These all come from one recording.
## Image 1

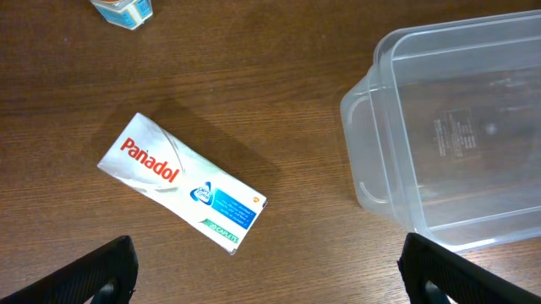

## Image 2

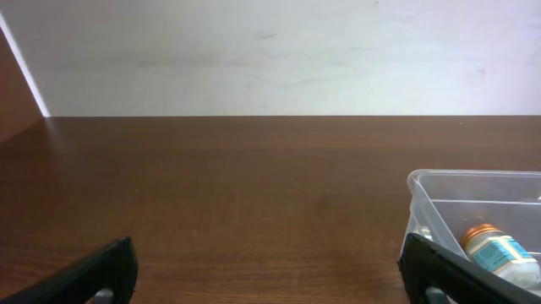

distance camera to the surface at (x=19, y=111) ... 580 millimeters
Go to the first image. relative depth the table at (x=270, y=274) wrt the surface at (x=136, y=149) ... 31 millimeters
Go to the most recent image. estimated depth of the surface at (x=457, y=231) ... 276 millimeters
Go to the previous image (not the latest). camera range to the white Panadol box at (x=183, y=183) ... 203 millimeters
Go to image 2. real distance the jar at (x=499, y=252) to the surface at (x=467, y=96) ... 459 millimeters
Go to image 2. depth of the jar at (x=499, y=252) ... 243 millimeters
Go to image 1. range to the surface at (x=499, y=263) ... 258 millimeters
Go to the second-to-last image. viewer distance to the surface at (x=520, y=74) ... 278 millimeters
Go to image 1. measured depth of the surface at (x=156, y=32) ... 243 millimeters
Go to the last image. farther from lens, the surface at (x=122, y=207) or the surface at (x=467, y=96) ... The surface at (x=467, y=96)
